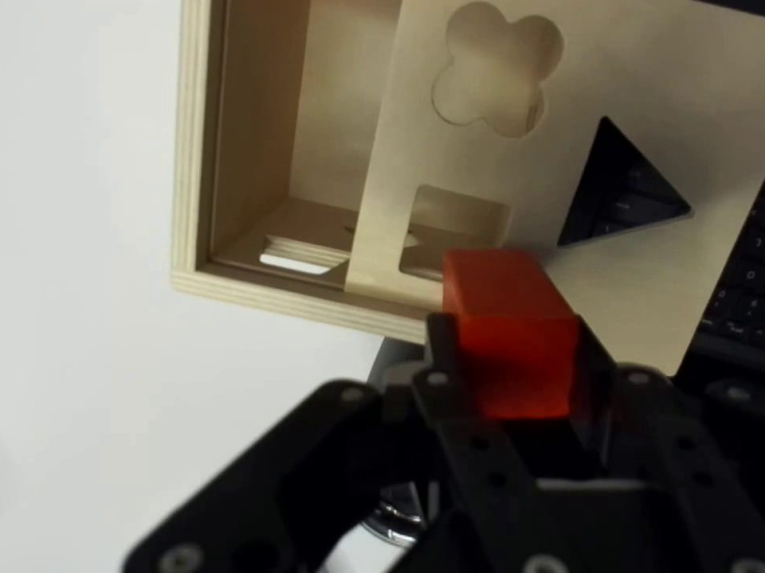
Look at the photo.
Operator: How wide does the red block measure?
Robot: About 30 millimetres, judging by the image.
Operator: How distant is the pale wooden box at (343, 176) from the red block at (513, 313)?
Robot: Somewhere around 206 millimetres.
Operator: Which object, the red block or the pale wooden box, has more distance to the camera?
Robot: The pale wooden box is deeper.
